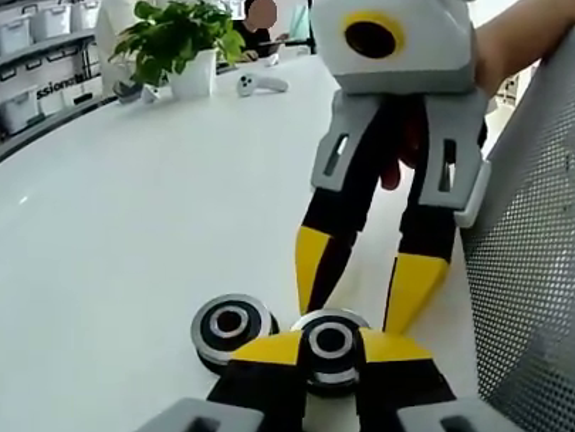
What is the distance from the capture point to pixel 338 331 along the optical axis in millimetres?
129

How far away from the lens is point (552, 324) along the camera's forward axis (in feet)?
0.336

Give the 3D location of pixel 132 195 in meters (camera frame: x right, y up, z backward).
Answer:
(-0.177, 0.020, -0.307)

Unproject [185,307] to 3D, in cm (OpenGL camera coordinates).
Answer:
(-6.5, -5.6, -17.3)

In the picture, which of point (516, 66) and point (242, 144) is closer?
point (516, 66)

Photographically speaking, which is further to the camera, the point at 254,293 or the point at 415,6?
the point at 254,293

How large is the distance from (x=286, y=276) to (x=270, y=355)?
0.321 ft

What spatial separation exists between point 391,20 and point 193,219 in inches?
8.46

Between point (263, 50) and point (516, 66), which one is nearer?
point (516, 66)

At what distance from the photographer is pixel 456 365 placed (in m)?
0.117

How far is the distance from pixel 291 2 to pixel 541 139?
559.6 centimetres

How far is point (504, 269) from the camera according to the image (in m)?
0.154

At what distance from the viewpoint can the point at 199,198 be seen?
284 millimetres

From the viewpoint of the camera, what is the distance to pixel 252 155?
0.361m

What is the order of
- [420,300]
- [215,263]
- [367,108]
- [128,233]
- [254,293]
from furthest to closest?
[128,233] → [215,263] → [254,293] → [367,108] → [420,300]

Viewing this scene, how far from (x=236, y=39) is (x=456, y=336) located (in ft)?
2.680

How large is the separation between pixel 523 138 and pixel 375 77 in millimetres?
137

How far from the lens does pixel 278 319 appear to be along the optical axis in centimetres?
16.1

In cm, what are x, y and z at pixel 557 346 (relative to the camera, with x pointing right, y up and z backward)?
(13.0, -7.1, -9.4)

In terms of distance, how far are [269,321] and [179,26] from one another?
741mm

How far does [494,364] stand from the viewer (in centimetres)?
12.2

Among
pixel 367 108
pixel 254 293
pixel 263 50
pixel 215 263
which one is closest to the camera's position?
pixel 367 108

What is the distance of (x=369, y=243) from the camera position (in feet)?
0.669
